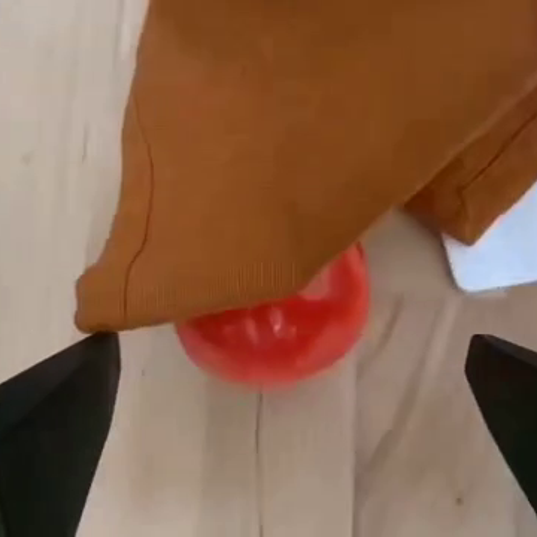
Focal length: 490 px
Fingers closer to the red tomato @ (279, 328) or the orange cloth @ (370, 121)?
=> red tomato
